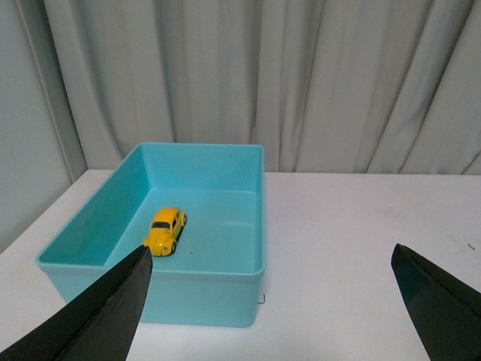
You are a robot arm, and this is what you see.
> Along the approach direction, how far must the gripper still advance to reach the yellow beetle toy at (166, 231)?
26.5 cm ahead.
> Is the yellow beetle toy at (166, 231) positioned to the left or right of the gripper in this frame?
left
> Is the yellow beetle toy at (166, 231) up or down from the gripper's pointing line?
It's down.
